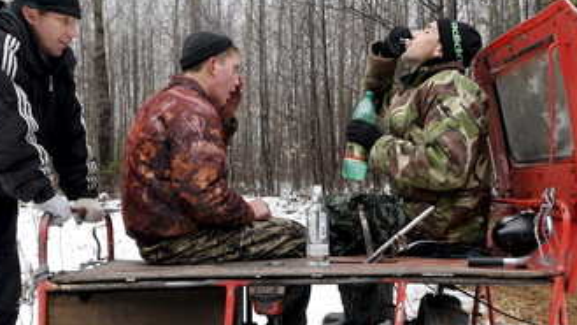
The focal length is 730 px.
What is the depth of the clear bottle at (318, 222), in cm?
366.0
